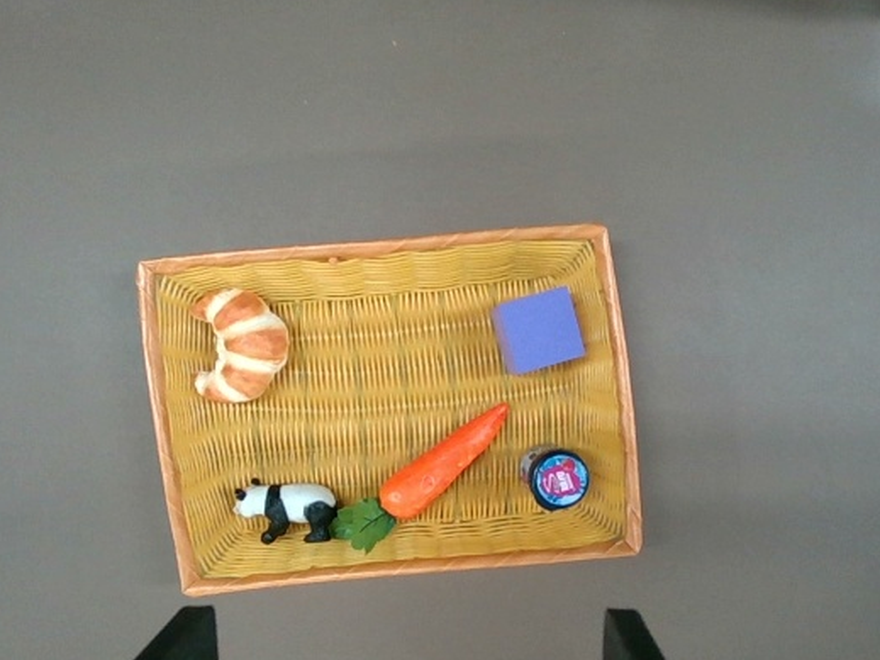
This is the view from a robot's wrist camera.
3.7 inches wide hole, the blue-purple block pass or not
yes
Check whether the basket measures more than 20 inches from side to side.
no
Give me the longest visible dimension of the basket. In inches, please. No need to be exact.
around 16 inches
